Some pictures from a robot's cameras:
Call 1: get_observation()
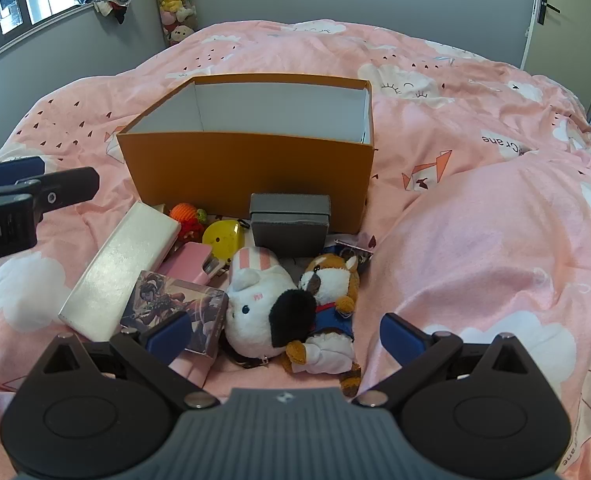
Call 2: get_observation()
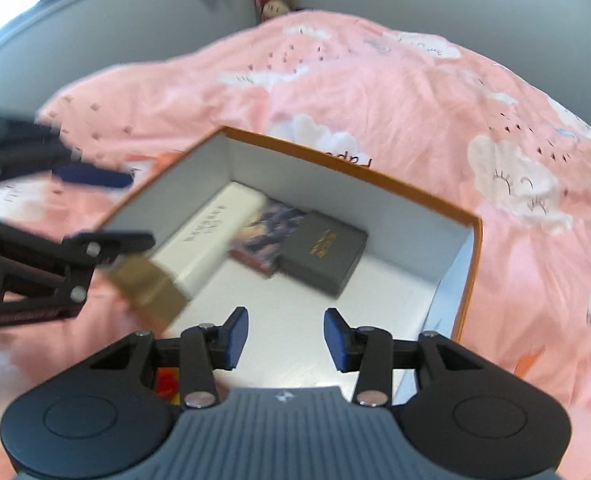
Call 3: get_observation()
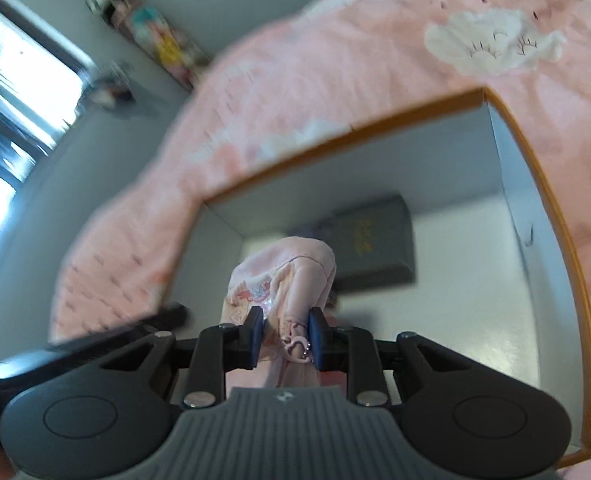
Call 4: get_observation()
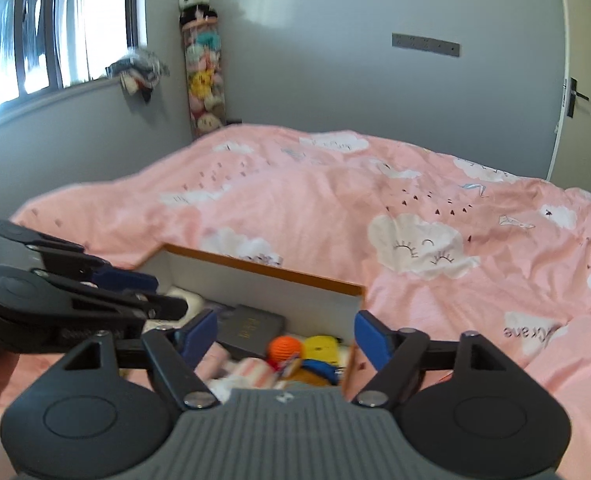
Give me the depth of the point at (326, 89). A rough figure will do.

About 1744 mm from the camera.

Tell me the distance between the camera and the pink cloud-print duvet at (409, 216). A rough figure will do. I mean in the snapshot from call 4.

I'd say 554 mm.

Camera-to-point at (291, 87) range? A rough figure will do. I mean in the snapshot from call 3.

Somewhere near 374 mm.

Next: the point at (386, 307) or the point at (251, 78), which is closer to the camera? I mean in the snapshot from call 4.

The nearer one is the point at (386, 307).

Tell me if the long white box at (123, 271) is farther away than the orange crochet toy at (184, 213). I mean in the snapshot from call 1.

no

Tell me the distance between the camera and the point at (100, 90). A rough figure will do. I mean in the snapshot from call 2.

The depth is 415 mm.

